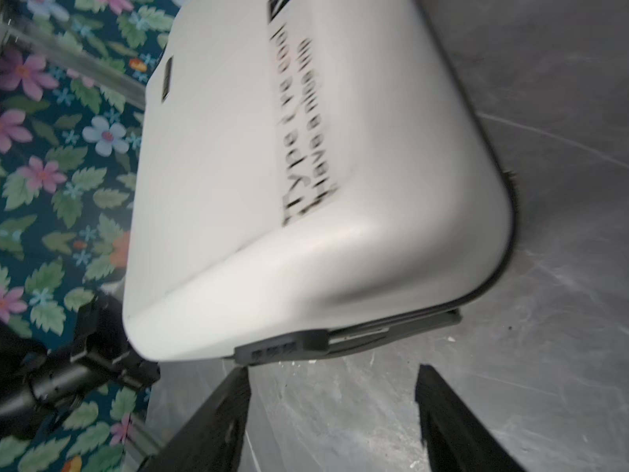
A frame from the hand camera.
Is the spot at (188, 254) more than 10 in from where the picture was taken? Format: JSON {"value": false}
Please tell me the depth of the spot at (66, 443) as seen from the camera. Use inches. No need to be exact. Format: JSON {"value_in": 24}
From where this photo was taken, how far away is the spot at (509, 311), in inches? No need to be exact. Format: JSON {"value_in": 9}
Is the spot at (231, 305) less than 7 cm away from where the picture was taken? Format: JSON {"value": false}
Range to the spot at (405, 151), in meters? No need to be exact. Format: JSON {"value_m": 0.09}
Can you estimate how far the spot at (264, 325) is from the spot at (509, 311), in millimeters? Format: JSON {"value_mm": 213}
